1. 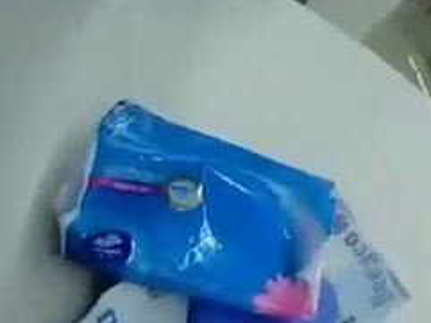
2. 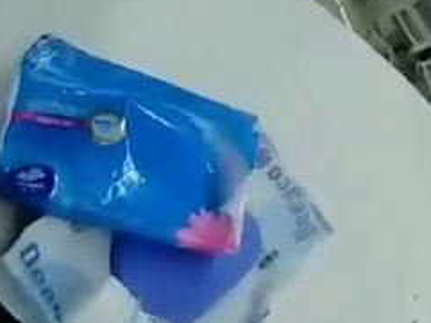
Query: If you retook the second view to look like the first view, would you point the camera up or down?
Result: up
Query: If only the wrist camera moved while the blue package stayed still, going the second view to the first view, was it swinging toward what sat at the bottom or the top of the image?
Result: the top
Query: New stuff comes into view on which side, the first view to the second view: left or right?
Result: right
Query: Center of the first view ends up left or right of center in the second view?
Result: left
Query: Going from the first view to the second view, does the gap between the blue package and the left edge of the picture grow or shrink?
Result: shrink
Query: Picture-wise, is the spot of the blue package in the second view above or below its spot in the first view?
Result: above
